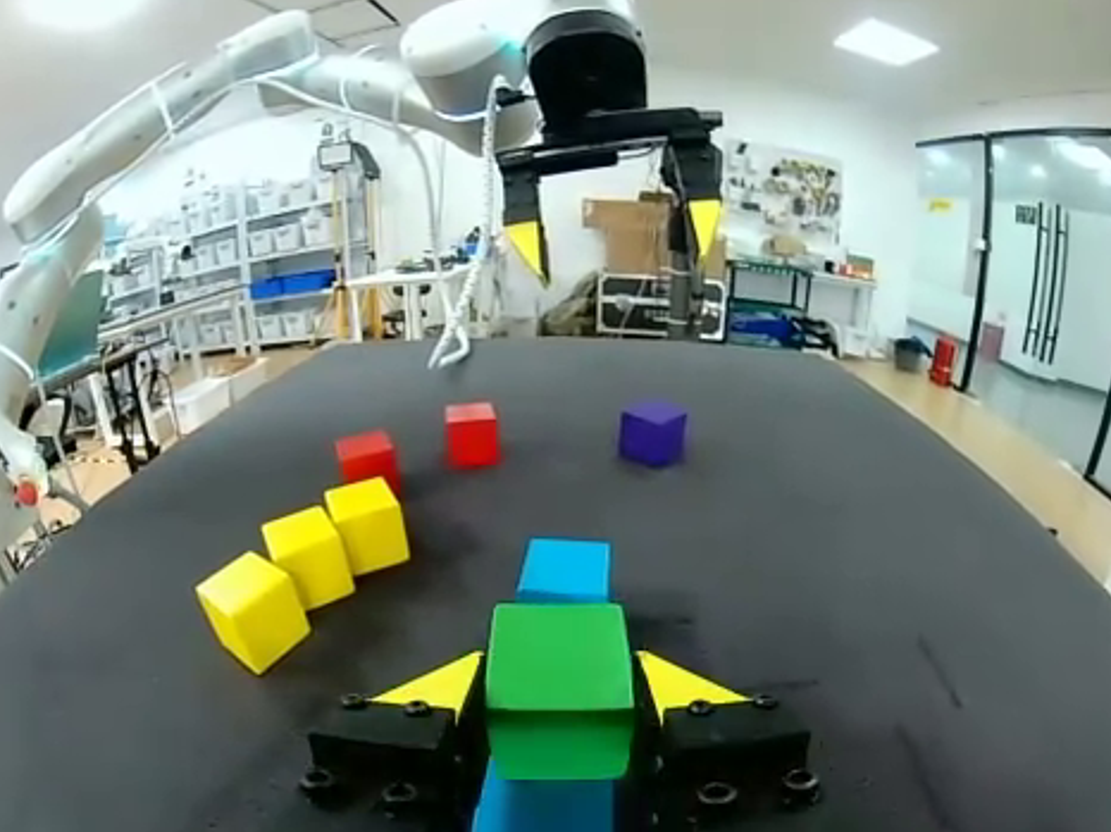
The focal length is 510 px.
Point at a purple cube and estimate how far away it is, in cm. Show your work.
Pixel: (649, 423)
Edges: (621, 433), (683, 433)
Apparent span = 683 - 621 = 62 px
Physical span ≈ 3.9 cm
Distance = focal length * physical span / apparent span = 510 * 3.9 / 62 = 32.1 cm
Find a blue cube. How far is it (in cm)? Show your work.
Pixel: (566, 570)
Edges: (523, 570), (609, 570)
Apparent span = 609 - 523 = 86 px
Physical span ≈ 2.9 cm
Distance = focal length * physical span / apparent span = 510 * 2.9 / 86 = 17.2 cm
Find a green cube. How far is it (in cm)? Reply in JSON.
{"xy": [559, 659], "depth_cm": 9.6}
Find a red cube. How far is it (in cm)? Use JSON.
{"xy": [470, 423], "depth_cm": 29.6}
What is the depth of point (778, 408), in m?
0.41
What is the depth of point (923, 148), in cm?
324.4
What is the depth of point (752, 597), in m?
0.20
